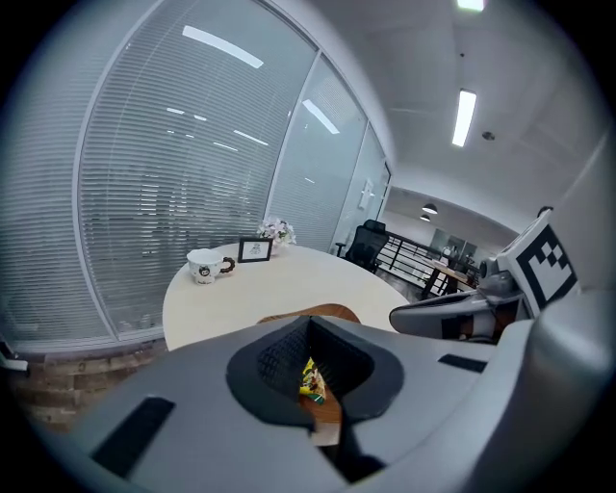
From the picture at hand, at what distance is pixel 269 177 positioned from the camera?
91.3 cm

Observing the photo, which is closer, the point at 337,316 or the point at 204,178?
the point at 337,316

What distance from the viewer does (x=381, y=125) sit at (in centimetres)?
171.9

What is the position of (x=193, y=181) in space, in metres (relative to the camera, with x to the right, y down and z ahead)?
(-0.580, -0.331, 0.592)

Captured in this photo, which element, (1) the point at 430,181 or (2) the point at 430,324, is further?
(1) the point at 430,181

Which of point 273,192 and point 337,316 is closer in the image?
point 337,316

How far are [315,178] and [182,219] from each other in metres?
1.044

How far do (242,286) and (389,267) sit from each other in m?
3.675

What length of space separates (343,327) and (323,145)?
140.9cm

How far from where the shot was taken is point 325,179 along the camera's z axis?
1.325m

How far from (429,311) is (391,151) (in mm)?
3318

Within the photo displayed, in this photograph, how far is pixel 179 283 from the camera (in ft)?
1.113

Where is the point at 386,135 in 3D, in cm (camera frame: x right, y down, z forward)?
(133.9, -190.0, 194.2)

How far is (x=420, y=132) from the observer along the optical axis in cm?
204.8

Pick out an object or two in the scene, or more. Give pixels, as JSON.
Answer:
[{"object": "packets", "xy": [311, 380]}, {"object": "bowl", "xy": [331, 313]}]

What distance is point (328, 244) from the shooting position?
6.051 feet

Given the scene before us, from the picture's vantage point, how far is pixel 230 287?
1.356 feet

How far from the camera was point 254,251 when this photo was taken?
1.993ft
